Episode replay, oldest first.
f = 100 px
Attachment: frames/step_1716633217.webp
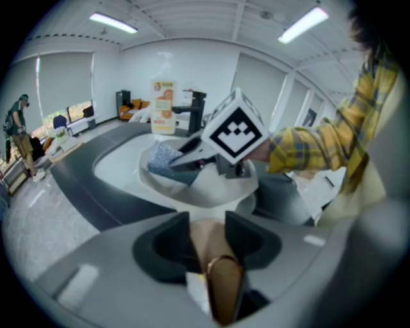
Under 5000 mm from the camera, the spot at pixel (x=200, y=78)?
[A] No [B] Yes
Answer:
B
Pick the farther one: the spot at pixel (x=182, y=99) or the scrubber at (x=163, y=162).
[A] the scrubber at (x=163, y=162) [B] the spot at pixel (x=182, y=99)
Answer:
B
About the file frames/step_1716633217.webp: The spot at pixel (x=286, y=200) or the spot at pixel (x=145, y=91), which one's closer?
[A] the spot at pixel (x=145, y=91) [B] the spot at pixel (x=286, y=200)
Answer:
B
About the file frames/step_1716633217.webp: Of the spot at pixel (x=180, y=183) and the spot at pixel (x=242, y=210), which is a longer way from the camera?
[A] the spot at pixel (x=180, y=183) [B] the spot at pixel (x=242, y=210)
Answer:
A
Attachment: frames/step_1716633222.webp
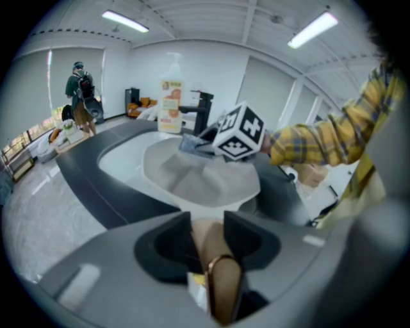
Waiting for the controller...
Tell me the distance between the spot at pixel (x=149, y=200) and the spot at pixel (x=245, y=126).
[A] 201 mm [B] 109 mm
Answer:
A
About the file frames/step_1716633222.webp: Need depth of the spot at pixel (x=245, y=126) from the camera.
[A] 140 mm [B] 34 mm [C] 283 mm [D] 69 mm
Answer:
A
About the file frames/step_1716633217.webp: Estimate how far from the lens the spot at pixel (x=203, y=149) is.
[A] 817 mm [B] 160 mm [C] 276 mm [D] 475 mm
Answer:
B
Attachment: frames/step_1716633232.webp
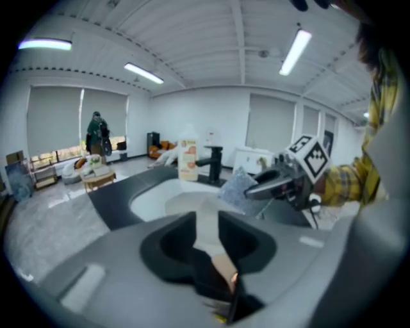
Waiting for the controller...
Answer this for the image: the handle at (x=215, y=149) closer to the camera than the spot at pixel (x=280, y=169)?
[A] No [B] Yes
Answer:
A
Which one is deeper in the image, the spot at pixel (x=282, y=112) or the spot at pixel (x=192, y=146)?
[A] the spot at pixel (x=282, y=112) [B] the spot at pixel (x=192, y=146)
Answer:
A
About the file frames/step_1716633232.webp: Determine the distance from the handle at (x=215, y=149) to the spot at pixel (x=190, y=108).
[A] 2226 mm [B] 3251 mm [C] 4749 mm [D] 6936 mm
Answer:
B
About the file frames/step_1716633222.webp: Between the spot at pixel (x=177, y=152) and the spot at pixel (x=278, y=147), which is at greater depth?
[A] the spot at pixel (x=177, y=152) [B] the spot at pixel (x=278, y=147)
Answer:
A
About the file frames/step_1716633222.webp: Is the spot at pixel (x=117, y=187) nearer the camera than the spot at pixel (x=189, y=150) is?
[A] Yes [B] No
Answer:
A
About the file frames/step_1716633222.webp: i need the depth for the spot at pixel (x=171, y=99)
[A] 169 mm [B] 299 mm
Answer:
B
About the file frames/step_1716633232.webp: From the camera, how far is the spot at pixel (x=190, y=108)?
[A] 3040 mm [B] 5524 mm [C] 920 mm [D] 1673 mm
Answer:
A
